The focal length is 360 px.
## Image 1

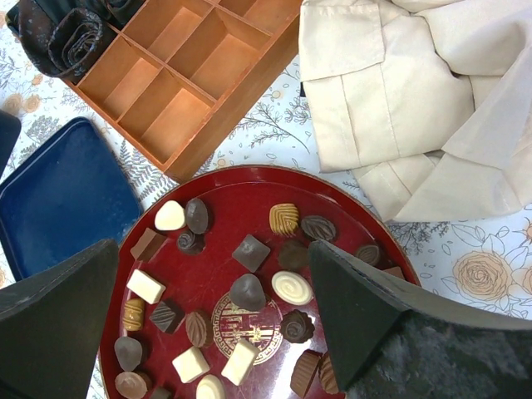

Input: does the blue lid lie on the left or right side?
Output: left
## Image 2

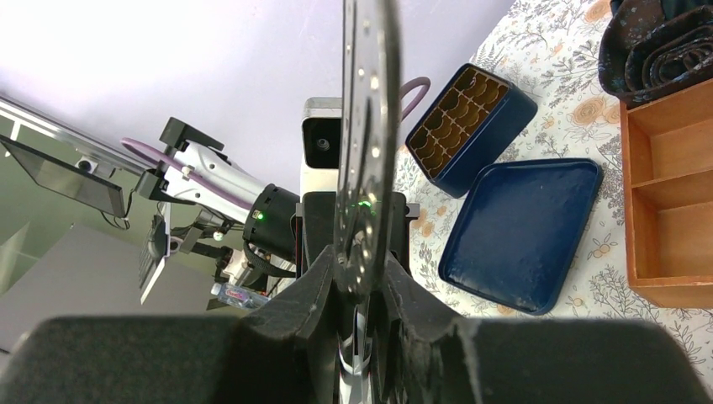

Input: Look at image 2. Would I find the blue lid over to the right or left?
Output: right
